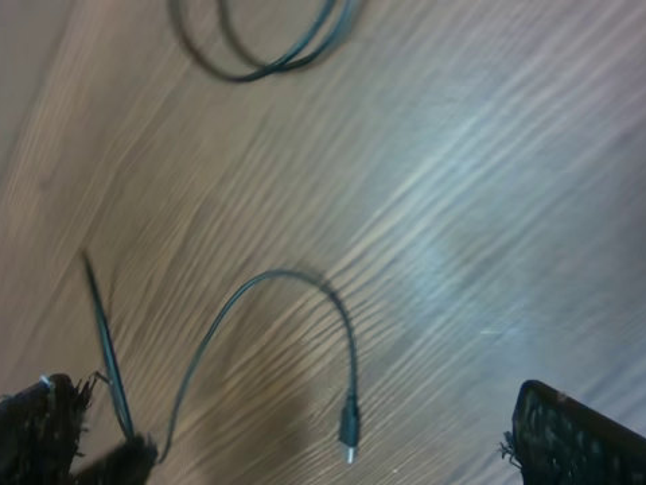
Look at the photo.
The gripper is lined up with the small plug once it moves 33 millimetres to the right and 201 millimetres down.
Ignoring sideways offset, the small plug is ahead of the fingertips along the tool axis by 170 millimetres.
